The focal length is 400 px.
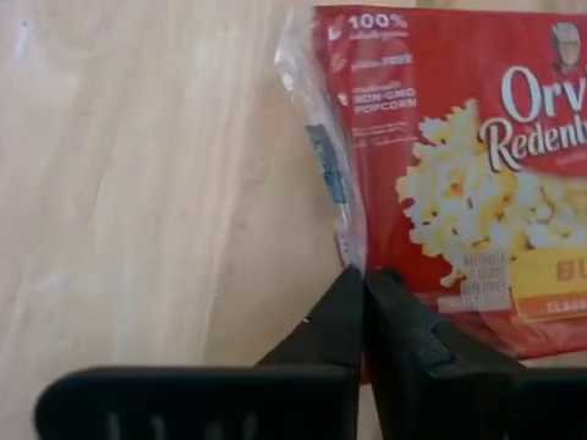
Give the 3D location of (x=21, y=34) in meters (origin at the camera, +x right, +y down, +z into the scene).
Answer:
(-0.070, -0.048, 0.108)

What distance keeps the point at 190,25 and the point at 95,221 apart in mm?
60

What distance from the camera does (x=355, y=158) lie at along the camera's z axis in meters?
0.103

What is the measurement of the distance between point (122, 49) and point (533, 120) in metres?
0.115

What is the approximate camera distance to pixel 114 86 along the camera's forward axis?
108 millimetres

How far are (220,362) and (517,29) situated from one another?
4.79 inches

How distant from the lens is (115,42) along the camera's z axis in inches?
4.35

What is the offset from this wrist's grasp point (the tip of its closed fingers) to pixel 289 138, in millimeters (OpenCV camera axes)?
(-20, -43, 2)

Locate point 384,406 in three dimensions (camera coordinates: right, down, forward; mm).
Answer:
(19, 40, 82)

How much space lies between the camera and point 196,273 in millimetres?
100

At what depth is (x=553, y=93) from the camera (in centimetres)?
10.7

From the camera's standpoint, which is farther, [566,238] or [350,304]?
[566,238]

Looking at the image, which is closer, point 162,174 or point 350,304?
point 350,304

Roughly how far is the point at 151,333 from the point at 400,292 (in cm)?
5.9

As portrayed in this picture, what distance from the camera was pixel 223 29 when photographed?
0.115 metres

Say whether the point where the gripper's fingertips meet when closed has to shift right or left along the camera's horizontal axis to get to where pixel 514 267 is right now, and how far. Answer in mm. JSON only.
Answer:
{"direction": "right", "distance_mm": 41}

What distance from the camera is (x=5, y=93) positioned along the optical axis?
10.4 cm

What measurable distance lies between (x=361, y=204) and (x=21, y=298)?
0.273 ft

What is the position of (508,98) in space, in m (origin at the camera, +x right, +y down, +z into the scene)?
(0.060, -0.034, 0.106)

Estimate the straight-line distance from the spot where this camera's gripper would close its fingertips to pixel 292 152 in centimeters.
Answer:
4.3

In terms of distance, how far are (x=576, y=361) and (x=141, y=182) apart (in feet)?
0.429

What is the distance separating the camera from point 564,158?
0.106 m

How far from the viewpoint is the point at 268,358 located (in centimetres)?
6.3
